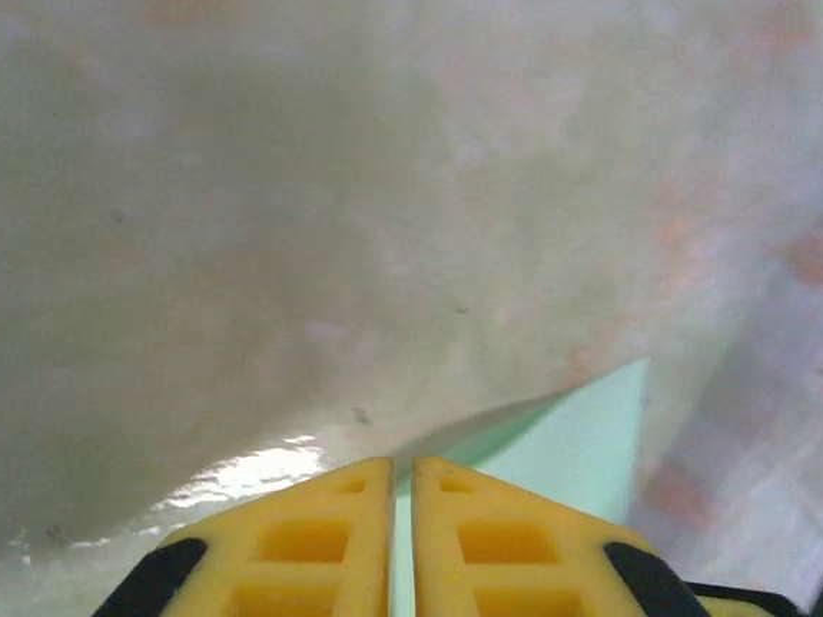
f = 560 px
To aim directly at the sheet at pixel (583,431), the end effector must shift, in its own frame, down.
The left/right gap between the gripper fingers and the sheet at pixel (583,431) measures 5 centimeters right.
